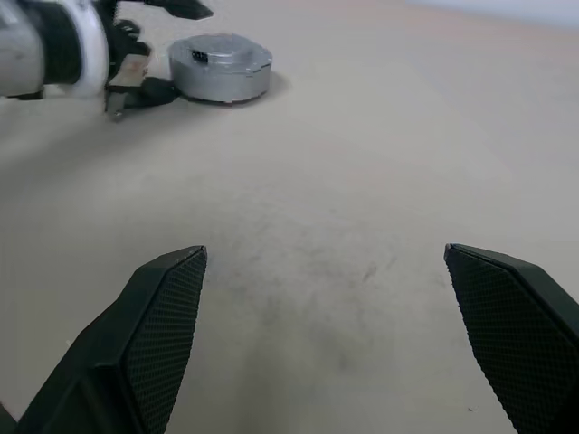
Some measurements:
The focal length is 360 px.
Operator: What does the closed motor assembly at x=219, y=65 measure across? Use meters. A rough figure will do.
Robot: approx. 0.09 m
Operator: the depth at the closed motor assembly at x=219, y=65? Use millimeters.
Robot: approx. 289 mm
